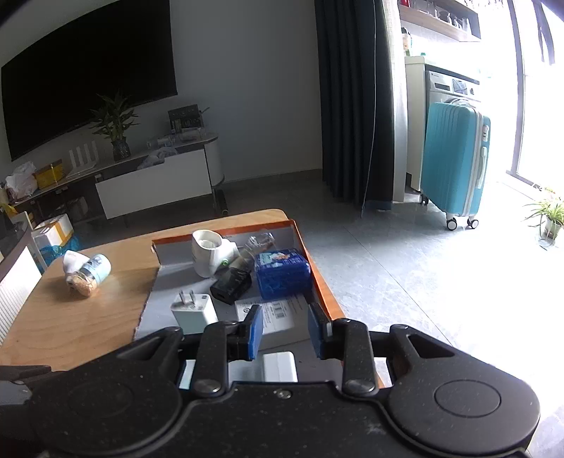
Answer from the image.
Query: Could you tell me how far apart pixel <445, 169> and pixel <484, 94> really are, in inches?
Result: about 35.1 in
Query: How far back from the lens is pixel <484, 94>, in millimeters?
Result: about 1139 mm
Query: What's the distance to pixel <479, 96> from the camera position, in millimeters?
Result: about 1138 mm
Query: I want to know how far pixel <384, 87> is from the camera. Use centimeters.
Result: about 91.1 cm
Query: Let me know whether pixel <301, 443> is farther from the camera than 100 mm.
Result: no
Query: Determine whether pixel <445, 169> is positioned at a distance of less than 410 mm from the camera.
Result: no
